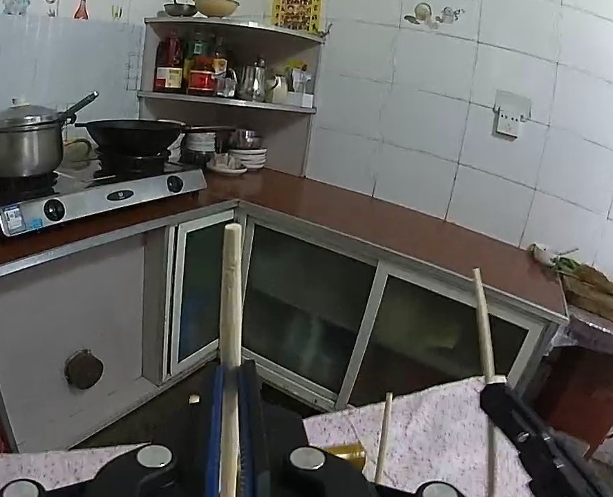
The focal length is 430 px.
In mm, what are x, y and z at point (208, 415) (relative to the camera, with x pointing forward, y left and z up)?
(90, 21, -38)

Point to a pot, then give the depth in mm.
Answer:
[19,145], 834 mm

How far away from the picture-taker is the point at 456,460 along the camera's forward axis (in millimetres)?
494

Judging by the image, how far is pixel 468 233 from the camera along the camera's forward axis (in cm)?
157.6

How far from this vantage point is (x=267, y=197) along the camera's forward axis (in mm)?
1500

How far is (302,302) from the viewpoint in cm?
145.4

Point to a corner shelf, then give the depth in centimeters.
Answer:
[229, 65], 169.0 centimeters

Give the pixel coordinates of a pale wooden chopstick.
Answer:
(231,314)

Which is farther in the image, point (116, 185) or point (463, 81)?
point (463, 81)

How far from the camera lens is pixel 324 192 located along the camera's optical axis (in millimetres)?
1731

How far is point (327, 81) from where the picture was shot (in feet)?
5.805

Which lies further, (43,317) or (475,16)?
(475,16)

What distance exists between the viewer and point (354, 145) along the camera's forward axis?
70.58 inches

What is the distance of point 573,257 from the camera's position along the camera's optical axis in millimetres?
1460

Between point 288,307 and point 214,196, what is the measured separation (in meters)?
0.461

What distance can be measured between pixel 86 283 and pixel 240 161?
963 millimetres

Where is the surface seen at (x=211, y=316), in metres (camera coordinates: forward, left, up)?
(1.522, 0.343, -0.249)

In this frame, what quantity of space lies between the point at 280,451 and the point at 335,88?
1.838m

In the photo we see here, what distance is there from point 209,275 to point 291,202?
1.259ft

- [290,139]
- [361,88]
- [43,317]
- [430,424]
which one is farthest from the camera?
[290,139]
